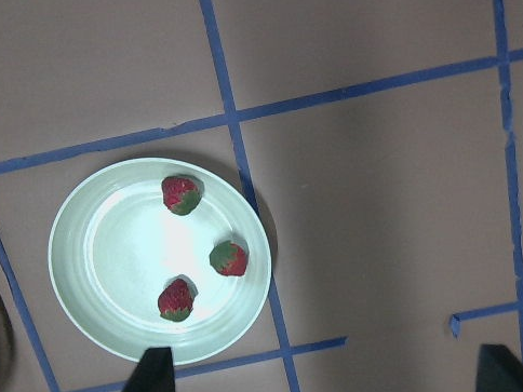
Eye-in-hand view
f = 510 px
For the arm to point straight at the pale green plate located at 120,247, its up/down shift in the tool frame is 3.5 centimeters down.
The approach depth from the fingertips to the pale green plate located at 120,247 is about 29.6 centimeters.
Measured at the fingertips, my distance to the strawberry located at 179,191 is 29.3 centimeters.
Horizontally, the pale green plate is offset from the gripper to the left.
